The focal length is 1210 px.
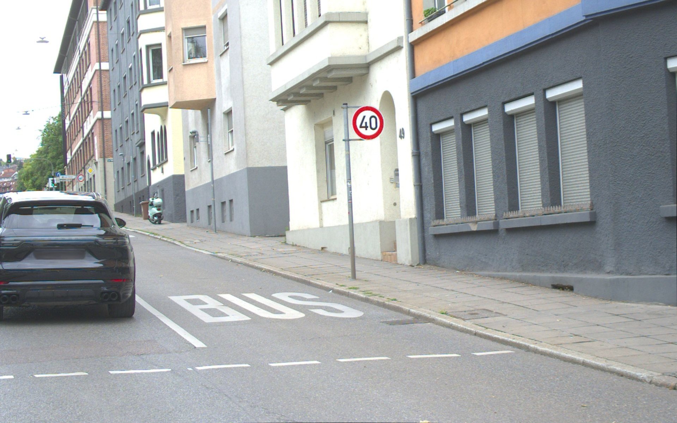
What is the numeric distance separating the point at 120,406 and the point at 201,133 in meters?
38.9

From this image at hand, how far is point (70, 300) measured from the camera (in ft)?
46.9

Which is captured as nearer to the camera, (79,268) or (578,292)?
(79,268)

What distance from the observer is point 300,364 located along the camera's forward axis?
1168 centimetres

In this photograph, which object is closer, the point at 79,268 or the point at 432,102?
the point at 79,268

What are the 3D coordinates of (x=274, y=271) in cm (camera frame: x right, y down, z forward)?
(-126, 130, 2459)

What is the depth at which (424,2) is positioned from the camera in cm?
2234

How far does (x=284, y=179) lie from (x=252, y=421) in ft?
93.5

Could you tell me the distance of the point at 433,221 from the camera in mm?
22269

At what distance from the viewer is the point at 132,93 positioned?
7643 cm

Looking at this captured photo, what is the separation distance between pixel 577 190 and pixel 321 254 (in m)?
11.1

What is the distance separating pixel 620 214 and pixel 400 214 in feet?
29.9

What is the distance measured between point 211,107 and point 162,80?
11.7 metres

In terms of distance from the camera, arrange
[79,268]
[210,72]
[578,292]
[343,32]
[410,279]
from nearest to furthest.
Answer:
1. [79,268]
2. [578,292]
3. [410,279]
4. [343,32]
5. [210,72]

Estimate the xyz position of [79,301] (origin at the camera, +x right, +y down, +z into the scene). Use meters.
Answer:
(-3.06, 1.12, 14.37)

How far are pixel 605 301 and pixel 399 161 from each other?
918 cm

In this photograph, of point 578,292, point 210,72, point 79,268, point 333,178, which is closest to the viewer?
point 79,268

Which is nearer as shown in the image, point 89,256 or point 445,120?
point 89,256

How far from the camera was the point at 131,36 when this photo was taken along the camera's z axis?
74.4m

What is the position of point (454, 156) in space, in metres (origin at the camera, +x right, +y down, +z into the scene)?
(2.12, -0.90, 21.65)

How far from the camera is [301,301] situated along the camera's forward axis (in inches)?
723

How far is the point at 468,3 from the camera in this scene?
20.3 metres

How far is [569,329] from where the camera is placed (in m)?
13.4
